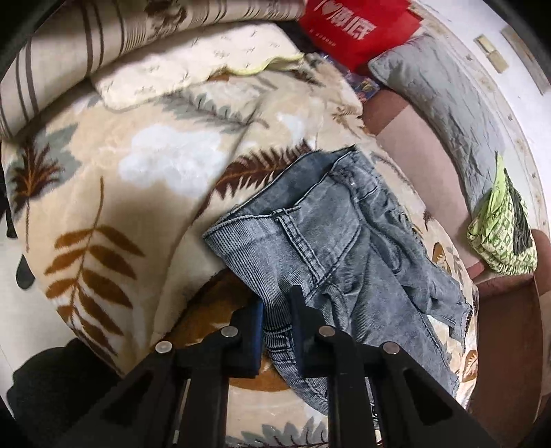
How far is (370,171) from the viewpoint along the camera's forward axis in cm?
29.6

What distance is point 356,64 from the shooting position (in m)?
0.44

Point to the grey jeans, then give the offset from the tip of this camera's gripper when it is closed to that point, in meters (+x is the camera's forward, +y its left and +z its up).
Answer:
(344, 248), offset (0.051, -0.062, 0.024)

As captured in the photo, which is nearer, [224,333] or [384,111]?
[224,333]

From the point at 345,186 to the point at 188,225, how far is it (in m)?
0.17

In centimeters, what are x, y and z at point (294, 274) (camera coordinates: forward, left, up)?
(14.8, -1.4, -2.7)

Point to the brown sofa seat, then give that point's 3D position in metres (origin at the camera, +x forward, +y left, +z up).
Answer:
[423, 155], at (0.497, -0.458, 0.251)

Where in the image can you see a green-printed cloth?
(502,234)

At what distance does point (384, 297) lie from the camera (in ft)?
0.59

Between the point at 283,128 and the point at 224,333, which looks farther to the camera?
the point at 283,128

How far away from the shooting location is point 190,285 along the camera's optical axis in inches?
5.17

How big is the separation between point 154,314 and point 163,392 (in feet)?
0.28

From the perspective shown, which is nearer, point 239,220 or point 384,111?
point 239,220

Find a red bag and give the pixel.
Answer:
[358, 31]

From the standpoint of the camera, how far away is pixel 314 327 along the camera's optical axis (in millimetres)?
84

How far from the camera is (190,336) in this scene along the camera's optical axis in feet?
0.39

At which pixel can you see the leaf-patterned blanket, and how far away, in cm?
(137, 192), 13.6 cm

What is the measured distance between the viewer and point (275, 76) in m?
0.36

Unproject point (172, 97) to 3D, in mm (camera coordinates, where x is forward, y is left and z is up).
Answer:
(192, 122, 167)

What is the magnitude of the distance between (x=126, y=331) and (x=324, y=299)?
143 millimetres

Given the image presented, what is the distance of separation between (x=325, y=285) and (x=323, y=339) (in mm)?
86

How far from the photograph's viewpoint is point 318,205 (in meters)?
0.19
